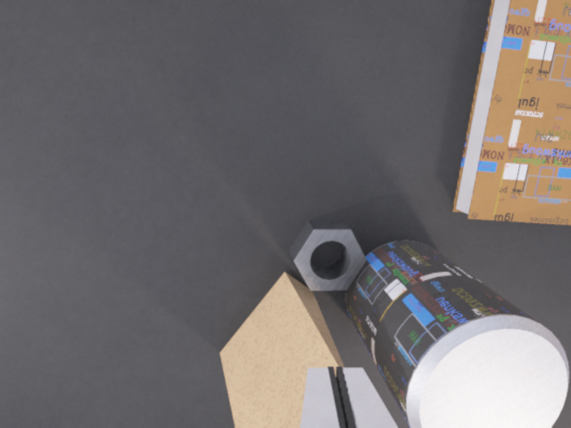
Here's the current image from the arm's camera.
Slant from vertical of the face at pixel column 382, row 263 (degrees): 0°
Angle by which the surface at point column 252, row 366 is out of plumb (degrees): 12°
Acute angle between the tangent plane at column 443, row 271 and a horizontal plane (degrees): 90°
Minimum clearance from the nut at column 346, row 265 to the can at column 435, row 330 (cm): 0.4 cm
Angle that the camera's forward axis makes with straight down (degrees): 16°
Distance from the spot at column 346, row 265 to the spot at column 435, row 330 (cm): 8.6 cm
